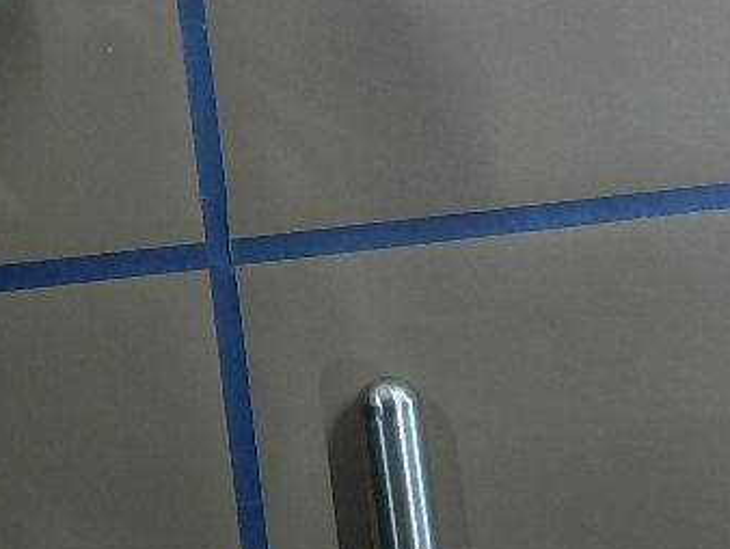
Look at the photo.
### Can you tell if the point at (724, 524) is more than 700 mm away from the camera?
no

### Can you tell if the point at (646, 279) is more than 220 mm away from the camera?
yes

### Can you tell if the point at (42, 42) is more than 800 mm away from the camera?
no

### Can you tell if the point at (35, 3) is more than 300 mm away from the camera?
yes

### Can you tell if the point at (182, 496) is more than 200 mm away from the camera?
yes

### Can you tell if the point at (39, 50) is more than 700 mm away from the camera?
no

